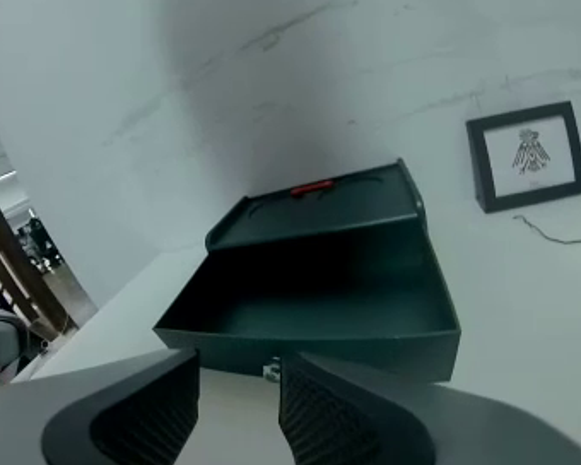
Pixel x=26, y=89 appears at a camera distance of 15.8 in.
Pixel x=351, y=67 sits 11.4 in from the camera.
The drawer at x=322, y=296 lies at roughly 10.8 in from the camera.
Of pixel x=383, y=192 and pixel x=238, y=394, the more remote from the camera is pixel x=383, y=192.
Measured from the camera, pixel x=45, y=47 is 13.1 in away.
The picture puts pixel x=207, y=459 at a depth of 5.6 in.
The picture puts pixel x=120, y=238 at a depth of 22.1 in.
